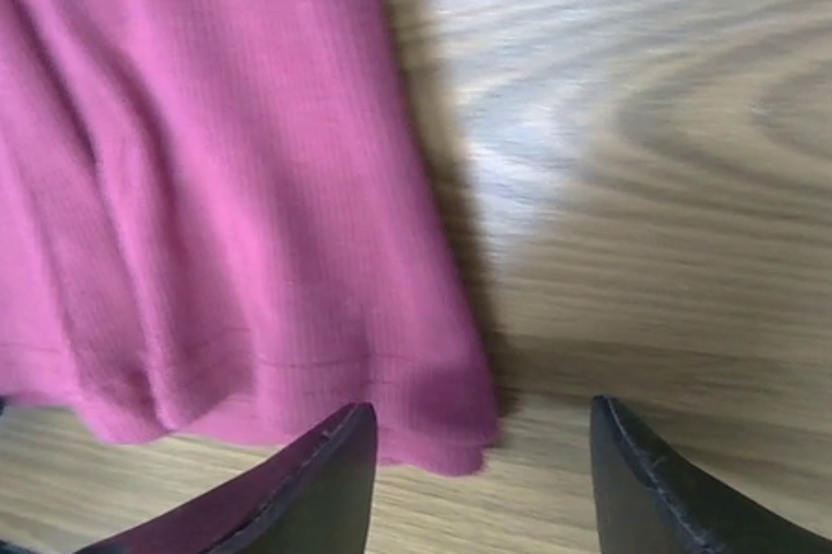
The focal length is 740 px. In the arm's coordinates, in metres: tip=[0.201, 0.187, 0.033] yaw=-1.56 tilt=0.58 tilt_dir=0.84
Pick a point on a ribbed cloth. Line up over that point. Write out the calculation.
Ribbed cloth: at (176, 228)
Spot straight below the gripper: (502, 393)
Offset right in the picture ~ -0.077 m
Offset up in the picture ~ 0.030 m
Picture right, in the arm's axes = (cos(yaw), sin(yaw)) = (cos(-1.56), sin(-1.56)) = (0.011, -1.000)
Picture up, in the arm's axes = (-sin(yaw), cos(yaw)) = (1.000, 0.011)
Move = offset right * picture right + offset up * picture up = -0.077 * (0.011, -1.000) + 0.030 * (1.000, 0.011) = (0.029, 0.077) m
New position = tip + move = (0.201, 0.187) + (0.029, 0.077) = (0.230, 0.264) m
Distance to move = sqrt(0.029**2 + 0.077**2) = 0.082 m
Lined up already (within 0.02 m)? 0.082 >= 0.02, so no
